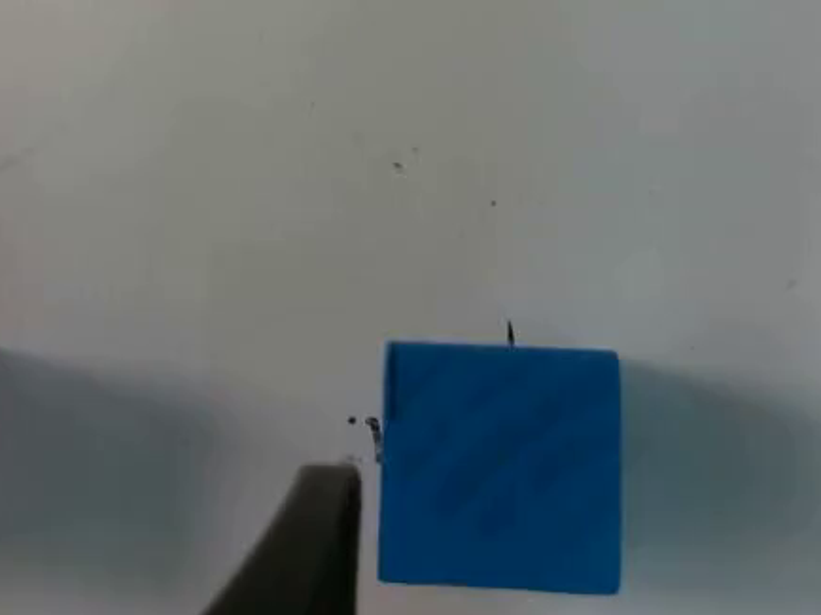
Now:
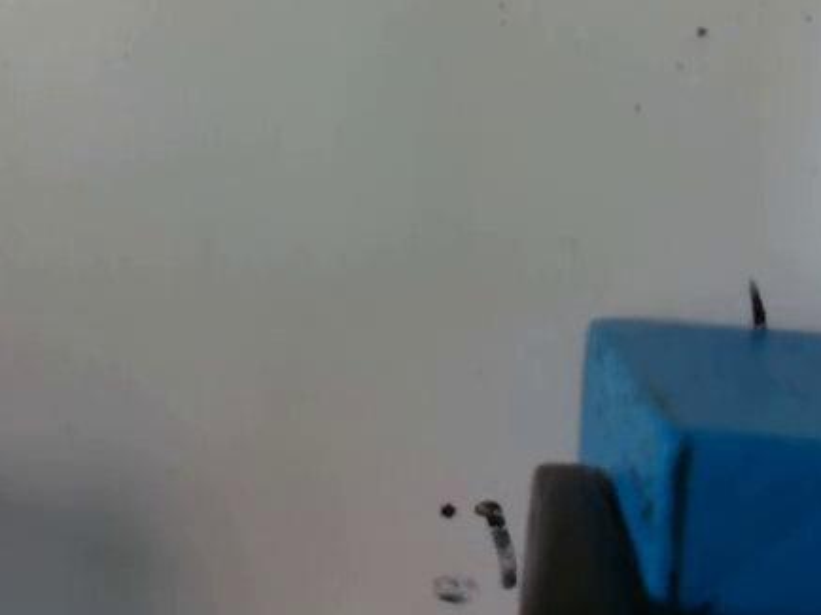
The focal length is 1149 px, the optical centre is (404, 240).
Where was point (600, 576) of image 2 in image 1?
on the gripper
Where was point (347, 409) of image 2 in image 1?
[310, 372]
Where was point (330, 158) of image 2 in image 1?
[317, 247]
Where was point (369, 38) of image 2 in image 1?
[343, 194]
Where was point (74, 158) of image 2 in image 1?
[194, 234]
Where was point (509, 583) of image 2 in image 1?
[381, 468]
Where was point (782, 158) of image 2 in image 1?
[530, 271]
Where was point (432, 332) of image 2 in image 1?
[357, 337]
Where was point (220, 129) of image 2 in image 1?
[266, 228]
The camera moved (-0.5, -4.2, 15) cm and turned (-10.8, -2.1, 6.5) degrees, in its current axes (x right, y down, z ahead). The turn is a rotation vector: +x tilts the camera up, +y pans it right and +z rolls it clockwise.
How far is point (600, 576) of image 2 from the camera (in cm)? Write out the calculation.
Match in image 1: it moves with the camera, so can't triangulate
Depth: about 9.3 cm
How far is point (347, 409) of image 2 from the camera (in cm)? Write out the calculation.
Match in image 1: (310, 372)
Lens distortion: small
Without the rotation = (310, 372) rotated by (10.8, 2.1, -6.5) degrees = (356, 162)
Shift in y = 162 - 409 = -247 px
Pixels from centre = 162 - 240 = -78 px
Depth = (focal length * move down - pixels from centre * move ahead) / shift = (1149 * (-4.2) - (-78) * 15) / (-247) = (-4825.8 - (-1170)) / (-247) = -3655.8 / (-247) = 14.8 cm
